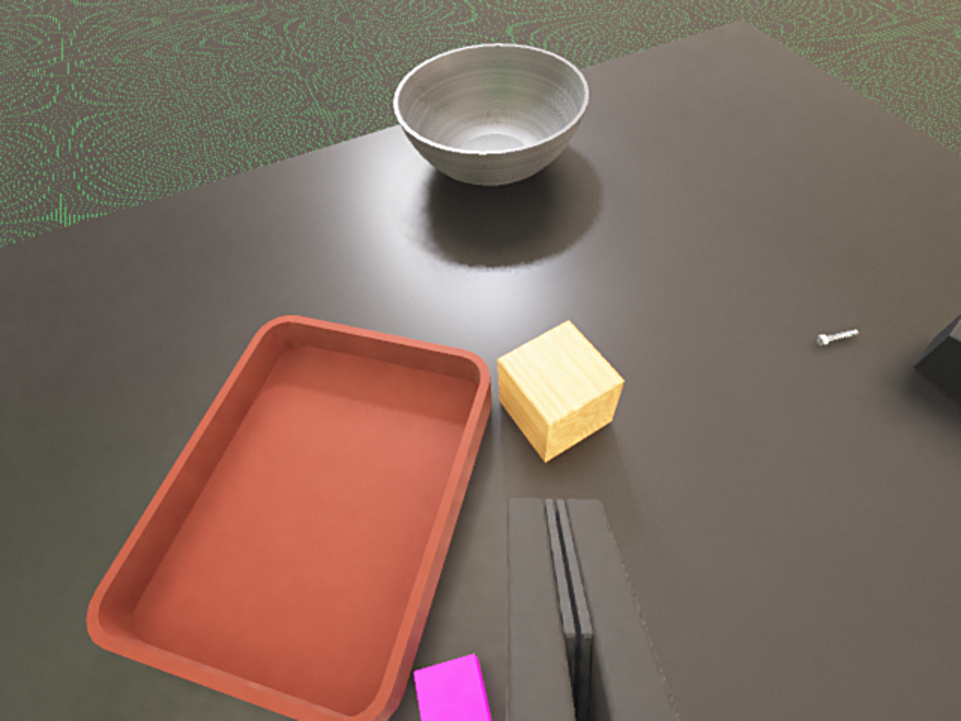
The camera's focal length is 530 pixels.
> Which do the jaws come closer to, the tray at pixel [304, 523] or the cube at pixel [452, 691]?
cube
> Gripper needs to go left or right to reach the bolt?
right
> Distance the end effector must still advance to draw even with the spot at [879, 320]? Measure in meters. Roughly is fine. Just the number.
0.31
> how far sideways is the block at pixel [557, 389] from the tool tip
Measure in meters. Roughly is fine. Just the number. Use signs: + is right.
+0.02
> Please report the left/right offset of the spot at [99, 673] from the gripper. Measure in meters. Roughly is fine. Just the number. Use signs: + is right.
-0.23
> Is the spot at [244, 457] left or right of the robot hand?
left
